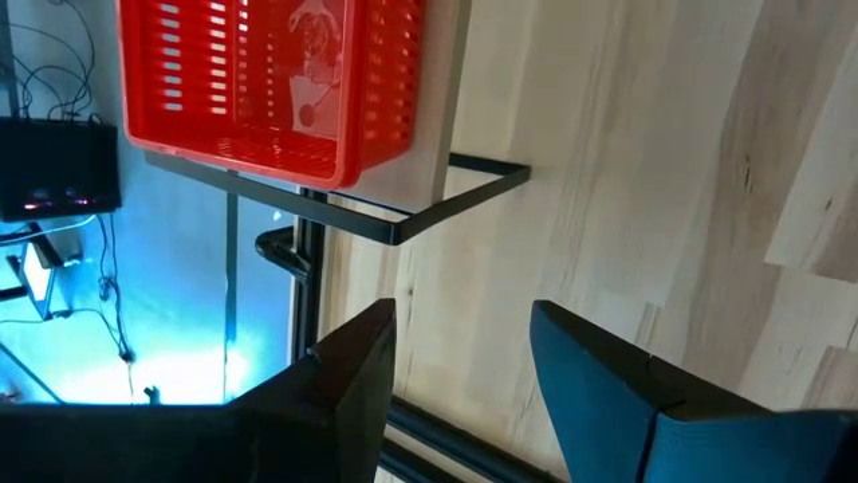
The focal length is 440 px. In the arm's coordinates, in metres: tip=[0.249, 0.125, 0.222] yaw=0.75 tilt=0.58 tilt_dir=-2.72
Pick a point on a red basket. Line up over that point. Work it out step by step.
Red basket: pixel (270, 82)
Where the gripper would land: (624, 222)
Error right in the image ≈ -0.169 m
Error up in the image ≈ 0.088 m
Image right, in the arm's axes = (cos(yaw), sin(yaw)) = (cos(0.75), sin(0.75)) = (0.732, 0.682)
Image up, in the arm's axes = (-sin(yaw), cos(yaw)) = (-0.682, 0.732)
Move = error right × image right + error up × image up = -0.169 × (0.732, 0.682) + 0.088 × (-0.682, 0.732) = (-0.184, -0.051) m
New position = tip + move = (0.249, 0.125) + (-0.184, -0.051) = (0.065, 0.074) m
Length of the move = √((-0.184)² + (-0.051)²) = 0.191 m
Lined up before the move (within 0.02 m)? 0.191 ≥ 0.02, so no
